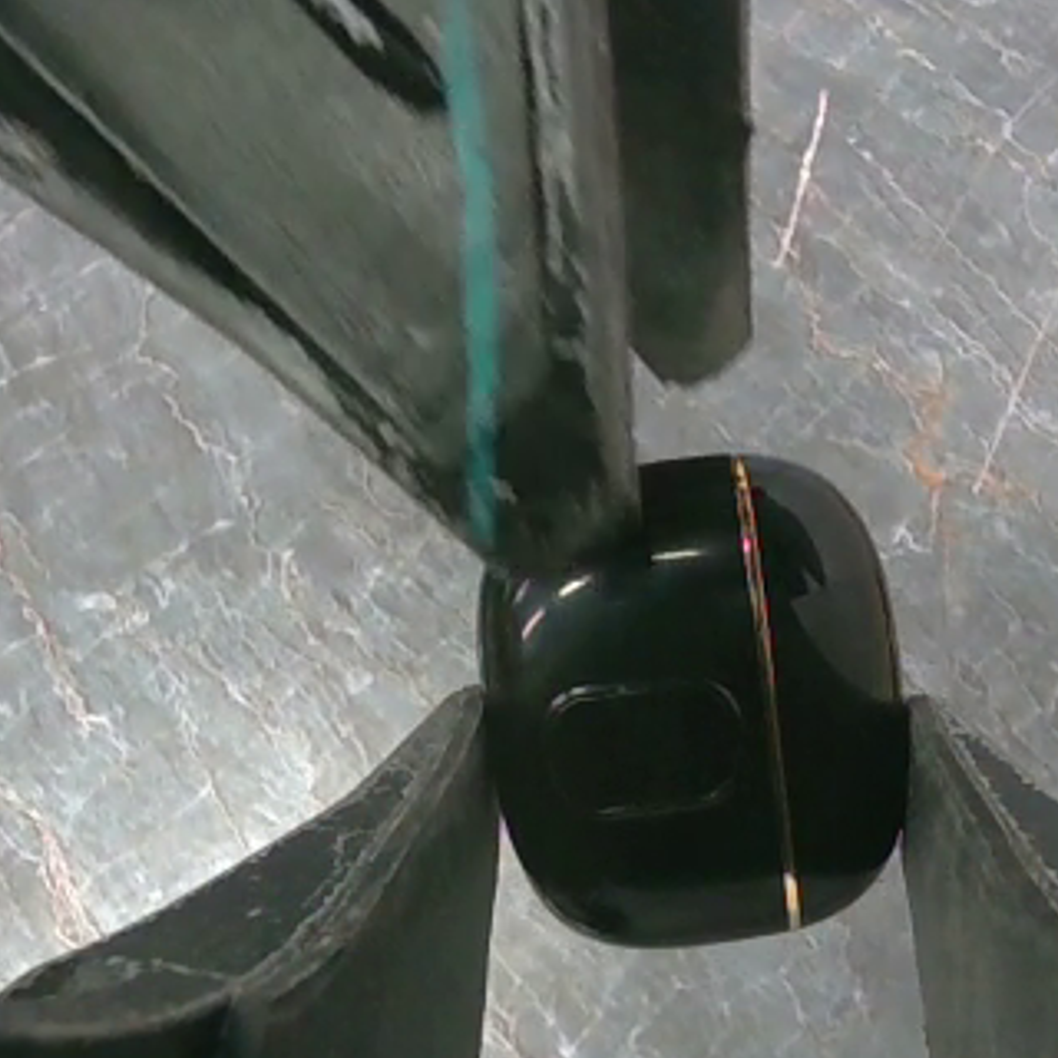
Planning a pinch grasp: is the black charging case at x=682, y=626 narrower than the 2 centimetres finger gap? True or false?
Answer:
false
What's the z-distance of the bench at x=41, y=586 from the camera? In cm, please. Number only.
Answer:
33.0
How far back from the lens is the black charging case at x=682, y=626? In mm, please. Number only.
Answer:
129
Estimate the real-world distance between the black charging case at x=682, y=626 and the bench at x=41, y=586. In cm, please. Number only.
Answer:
26.4
